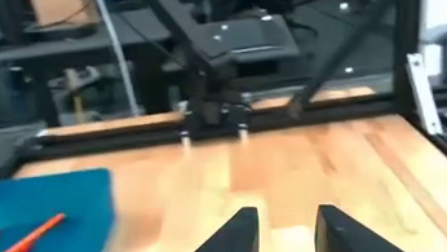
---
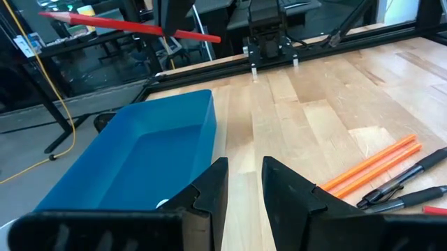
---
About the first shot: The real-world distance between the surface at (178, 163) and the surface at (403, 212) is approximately 36.8 cm.
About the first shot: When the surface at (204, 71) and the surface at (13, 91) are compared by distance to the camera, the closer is the surface at (204, 71).
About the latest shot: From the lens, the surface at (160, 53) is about 246.2 cm away.
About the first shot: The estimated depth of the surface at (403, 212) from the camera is 49.3 cm.
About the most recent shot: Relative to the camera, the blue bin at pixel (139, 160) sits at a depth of 39.5 cm.
